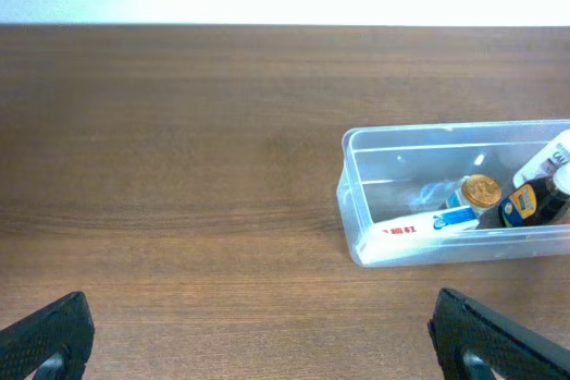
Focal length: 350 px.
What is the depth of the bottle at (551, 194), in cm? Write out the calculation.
Physical size ≈ 4.3 cm
Edge pixels: (543, 177), (561, 214)
Apparent size = sqrt((561 - 543)^2 + (214 - 177)^2) = 41 px
Distance from the camera = focal length * physical size / apparent size = 350 * 4.3 / 41 = 36.7 cm
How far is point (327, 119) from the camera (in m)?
0.523
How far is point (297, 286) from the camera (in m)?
0.386
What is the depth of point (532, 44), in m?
0.647
